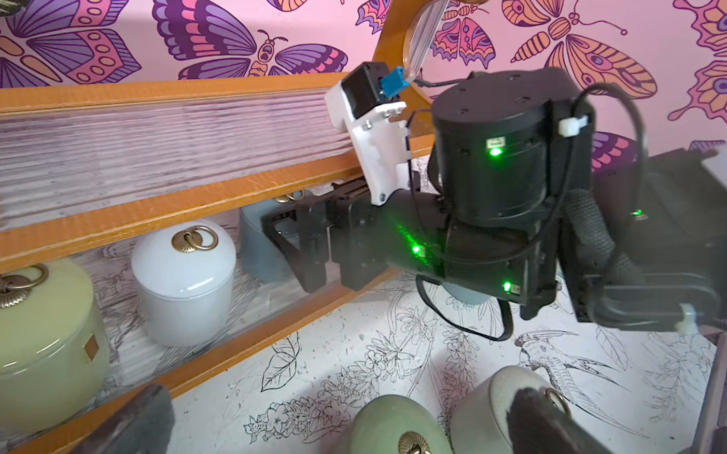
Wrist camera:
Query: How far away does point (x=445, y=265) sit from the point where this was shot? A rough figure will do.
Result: 23 centimeters
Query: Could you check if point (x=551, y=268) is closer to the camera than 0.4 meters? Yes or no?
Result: Yes
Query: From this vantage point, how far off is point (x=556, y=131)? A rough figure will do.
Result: 16 centimeters
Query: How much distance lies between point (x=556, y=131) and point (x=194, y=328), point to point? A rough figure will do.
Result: 27 centimeters
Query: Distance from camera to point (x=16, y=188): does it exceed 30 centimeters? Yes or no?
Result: No
